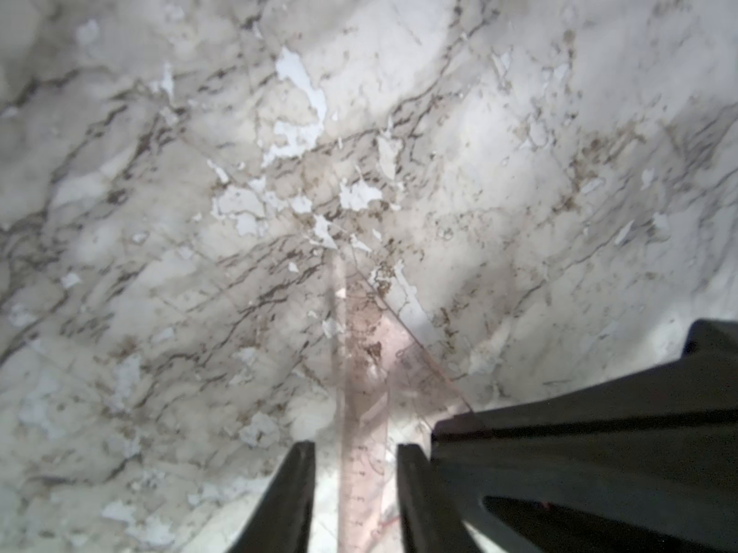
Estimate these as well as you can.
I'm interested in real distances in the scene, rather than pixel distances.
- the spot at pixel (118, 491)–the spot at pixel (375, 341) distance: 9.0 centimetres.
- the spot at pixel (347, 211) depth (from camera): 9.8 centimetres.
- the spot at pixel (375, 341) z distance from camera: 10.7 centimetres.
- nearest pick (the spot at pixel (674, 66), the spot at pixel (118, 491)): The spot at pixel (118, 491).
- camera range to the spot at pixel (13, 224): 7.3 centimetres.
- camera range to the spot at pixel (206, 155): 8.3 centimetres.
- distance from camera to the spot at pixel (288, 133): 8.9 centimetres.
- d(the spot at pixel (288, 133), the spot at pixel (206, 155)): 2.3 centimetres.
